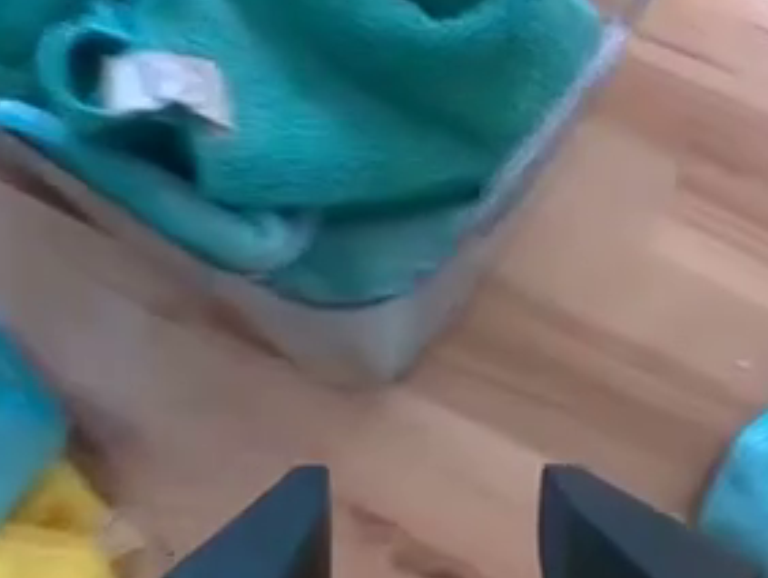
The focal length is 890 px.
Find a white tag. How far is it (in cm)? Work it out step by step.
Position in the image: (153, 91)
Edges: (102, 78), (226, 94)
Apparent size = √((226 - 102)² + (94 - 78)²) = 125 px
Physical size ≈ 3.2 cm
Distance from the camera = focal length × physical size / apparent size = 890 × 3.2 / 125 = 22.8 cm
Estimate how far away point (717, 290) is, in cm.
32.2
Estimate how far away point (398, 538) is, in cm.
29.8
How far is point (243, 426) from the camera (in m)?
0.313
